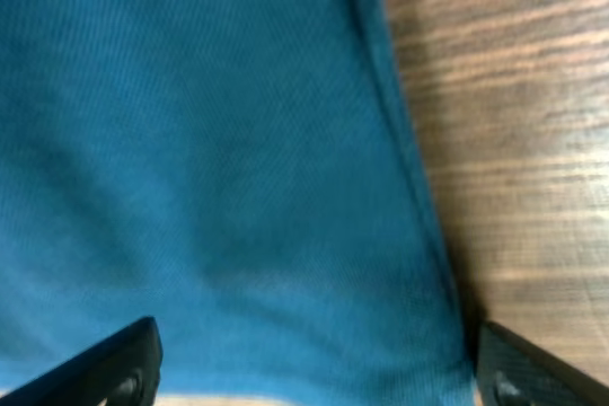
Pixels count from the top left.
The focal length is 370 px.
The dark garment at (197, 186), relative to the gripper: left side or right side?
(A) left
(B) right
(A) left
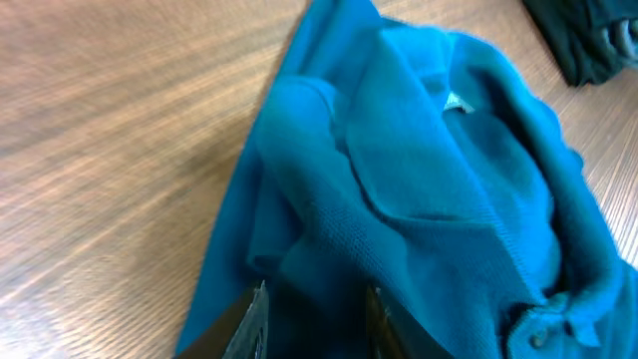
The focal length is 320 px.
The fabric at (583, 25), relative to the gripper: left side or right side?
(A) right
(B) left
(A) right
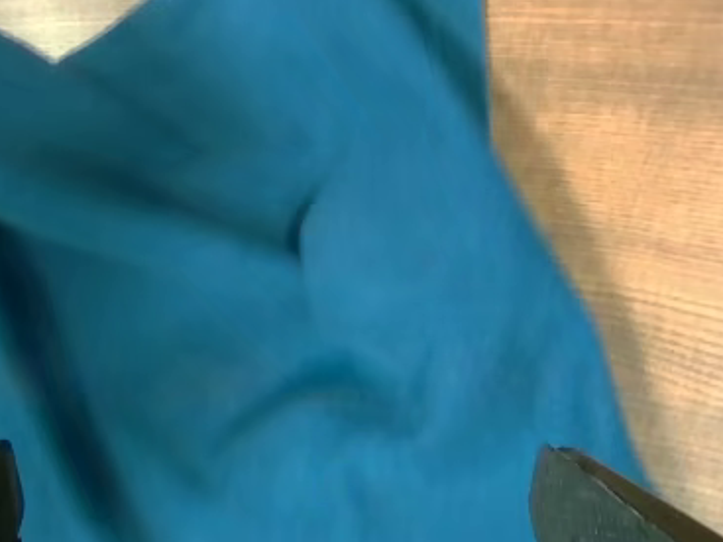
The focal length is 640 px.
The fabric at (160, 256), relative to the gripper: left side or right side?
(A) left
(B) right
(A) left
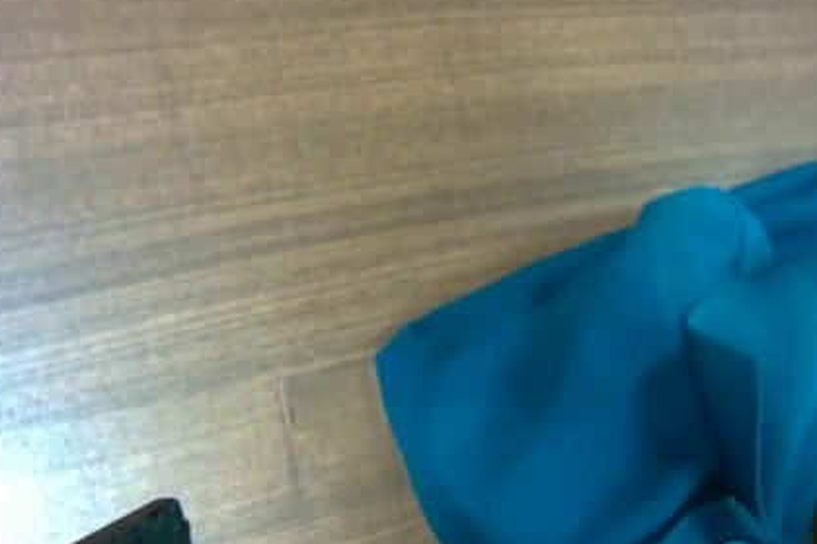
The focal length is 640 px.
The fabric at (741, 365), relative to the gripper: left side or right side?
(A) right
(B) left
(A) right
